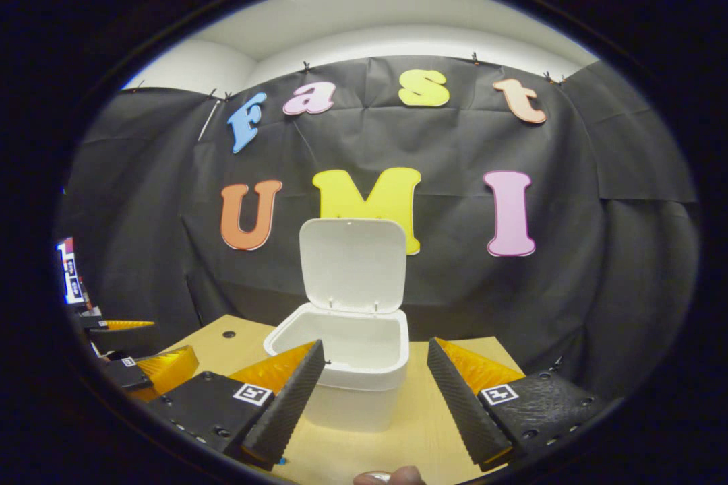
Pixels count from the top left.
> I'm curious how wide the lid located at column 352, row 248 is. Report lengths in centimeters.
Roughly 16.6 cm.
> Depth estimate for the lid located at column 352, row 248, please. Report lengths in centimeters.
It's about 33.4 cm away.
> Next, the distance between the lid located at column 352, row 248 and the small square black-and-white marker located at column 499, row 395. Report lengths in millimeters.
About 296 mm, straight-line.
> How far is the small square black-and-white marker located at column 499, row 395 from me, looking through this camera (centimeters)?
It's about 6.4 cm away.
